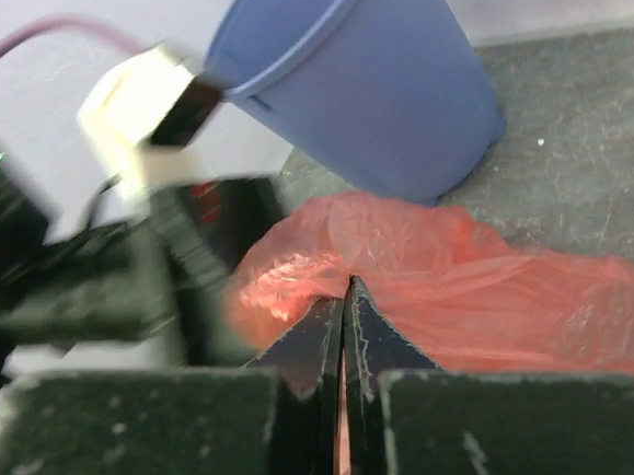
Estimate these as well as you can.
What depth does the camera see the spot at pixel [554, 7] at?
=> The range from the camera to the spot at pixel [554, 7] is 54.4 cm.
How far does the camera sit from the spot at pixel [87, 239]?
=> The picture puts the spot at pixel [87, 239] at a depth of 23.7 cm.
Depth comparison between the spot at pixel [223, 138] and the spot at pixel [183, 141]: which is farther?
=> Between the spot at pixel [183, 141] and the spot at pixel [223, 138], the one that lies farther from the camera is the spot at pixel [223, 138].
